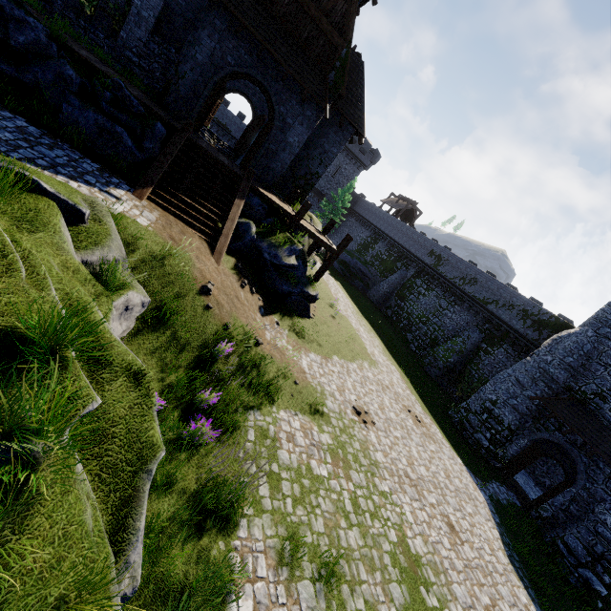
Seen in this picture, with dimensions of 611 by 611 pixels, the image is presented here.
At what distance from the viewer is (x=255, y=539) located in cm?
590

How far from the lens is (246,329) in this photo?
10.6 meters

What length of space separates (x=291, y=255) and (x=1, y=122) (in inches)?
390

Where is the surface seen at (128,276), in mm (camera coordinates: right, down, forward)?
(-3911, -643, 6746)

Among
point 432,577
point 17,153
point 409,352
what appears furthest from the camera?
point 409,352

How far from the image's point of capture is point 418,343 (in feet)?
106

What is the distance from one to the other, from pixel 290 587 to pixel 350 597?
1.57m

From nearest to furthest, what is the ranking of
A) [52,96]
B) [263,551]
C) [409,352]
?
1. [263,551]
2. [52,96]
3. [409,352]

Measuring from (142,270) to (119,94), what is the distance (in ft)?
24.2

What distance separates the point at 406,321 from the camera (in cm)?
3506

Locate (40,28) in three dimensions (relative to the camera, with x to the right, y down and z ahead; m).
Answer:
(-7.95, -8.32, 9.16)

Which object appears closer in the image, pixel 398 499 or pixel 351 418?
pixel 398 499

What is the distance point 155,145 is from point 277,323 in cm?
837

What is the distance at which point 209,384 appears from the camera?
27.2 ft

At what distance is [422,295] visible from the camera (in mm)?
34938

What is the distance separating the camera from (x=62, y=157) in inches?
333

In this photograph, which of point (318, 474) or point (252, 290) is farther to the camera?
point (252, 290)

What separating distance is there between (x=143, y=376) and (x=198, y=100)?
46.3 ft

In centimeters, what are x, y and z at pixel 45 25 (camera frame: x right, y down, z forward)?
(-852, -918, 1001)

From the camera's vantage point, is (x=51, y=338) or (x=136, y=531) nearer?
(x=51, y=338)

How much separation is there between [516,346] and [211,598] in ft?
90.3

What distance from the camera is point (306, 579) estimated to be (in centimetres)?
595

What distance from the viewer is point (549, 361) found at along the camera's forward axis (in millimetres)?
19422
